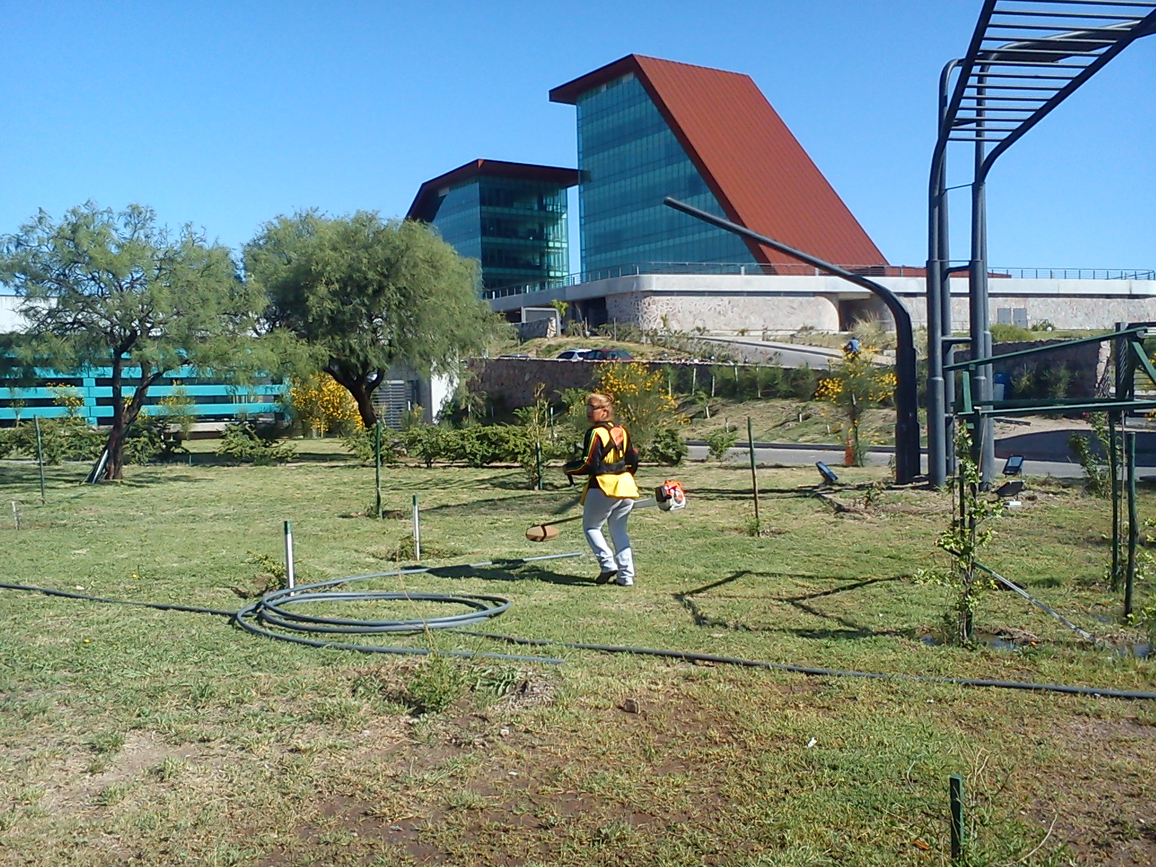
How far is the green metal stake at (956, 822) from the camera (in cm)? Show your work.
Edge pixels: (956, 774), (958, 860)
Real size ≈ 26.1 cm
Apparent size = √((958 - 956)² + (860 - 774)²) = 86 px
Focal length ≈ 1110 px
Depth = focal length × real size / apparent size = 1110 × 26.1 / 86 = 336.9 cm
